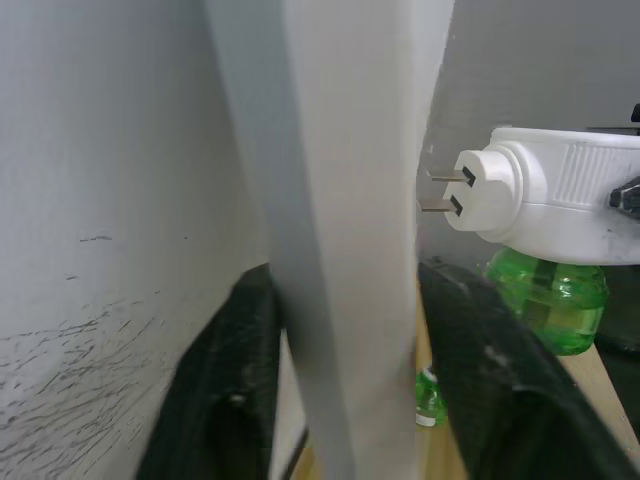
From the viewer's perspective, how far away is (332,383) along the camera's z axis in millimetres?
81

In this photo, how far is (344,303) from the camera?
0.073 m

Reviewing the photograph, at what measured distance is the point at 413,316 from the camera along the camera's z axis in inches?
3.06

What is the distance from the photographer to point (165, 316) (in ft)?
0.351

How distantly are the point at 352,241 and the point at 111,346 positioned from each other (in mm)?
65

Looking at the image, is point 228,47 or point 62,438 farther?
point 62,438

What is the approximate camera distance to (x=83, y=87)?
70 mm

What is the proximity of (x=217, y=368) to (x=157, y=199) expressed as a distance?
4.7 cm

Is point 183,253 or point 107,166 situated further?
point 183,253

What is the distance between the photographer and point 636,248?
0.114 metres

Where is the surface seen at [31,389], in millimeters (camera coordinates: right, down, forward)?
(-56, 30, 77)

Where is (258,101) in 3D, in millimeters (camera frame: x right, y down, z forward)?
(-9, -22, 63)

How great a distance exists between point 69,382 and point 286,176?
2.62 inches

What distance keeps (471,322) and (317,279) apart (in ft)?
0.091

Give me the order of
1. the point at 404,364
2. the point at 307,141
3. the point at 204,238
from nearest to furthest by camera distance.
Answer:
the point at 307,141
the point at 404,364
the point at 204,238

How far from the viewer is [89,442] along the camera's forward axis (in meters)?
0.095

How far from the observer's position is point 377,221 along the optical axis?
6.7cm

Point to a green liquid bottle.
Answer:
[545,292]
